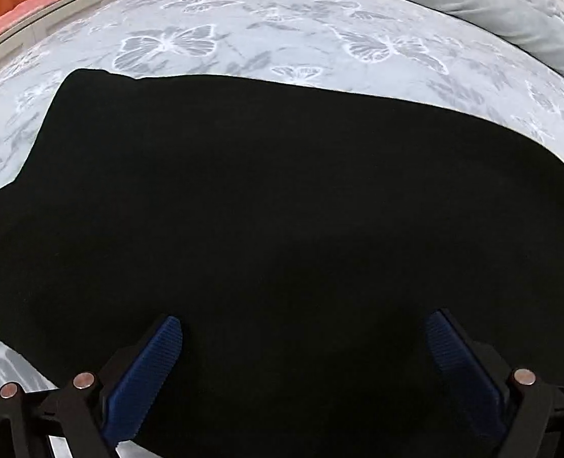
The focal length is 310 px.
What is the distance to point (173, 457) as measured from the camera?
0.089 meters

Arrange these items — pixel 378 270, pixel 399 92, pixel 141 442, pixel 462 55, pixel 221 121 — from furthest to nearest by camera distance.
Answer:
pixel 462 55 > pixel 399 92 > pixel 221 121 > pixel 378 270 > pixel 141 442

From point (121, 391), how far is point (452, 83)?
0.385 metres

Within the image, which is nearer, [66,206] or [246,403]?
[246,403]

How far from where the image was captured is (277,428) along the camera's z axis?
97 millimetres

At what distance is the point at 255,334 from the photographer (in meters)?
0.117

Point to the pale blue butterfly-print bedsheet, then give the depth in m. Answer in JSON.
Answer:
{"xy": [254, 30], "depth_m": 0.322}

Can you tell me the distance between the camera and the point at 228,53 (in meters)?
0.277

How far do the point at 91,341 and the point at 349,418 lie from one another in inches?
4.24

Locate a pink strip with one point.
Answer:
(0, 20)

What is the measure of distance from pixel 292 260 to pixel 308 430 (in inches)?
2.77

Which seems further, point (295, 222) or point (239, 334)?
point (295, 222)

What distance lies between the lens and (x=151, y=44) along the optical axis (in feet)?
0.960

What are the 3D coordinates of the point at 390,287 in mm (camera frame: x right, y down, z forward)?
(46, 25, 127)

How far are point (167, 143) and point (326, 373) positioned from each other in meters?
0.140

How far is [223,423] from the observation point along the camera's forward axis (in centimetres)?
9.7

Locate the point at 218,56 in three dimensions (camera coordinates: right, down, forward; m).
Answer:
(-0.066, -0.170, 0.273)

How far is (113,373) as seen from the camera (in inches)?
2.85

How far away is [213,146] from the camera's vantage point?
0.526ft
